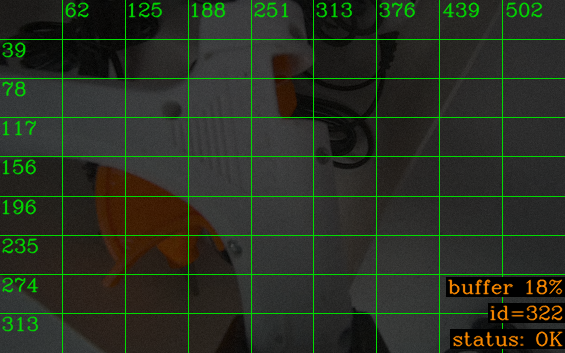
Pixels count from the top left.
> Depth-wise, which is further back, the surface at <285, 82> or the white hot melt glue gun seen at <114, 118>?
I think the surface at <285, 82>.
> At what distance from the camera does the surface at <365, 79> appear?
It's 21.0cm away.
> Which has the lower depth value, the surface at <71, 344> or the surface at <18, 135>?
Looks like the surface at <18, 135>.
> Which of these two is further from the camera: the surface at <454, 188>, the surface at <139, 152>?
Probably the surface at <454, 188>.
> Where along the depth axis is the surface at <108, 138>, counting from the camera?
Depth: 7.4cm.
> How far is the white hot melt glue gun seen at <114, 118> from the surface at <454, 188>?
Roughly 21.3cm.
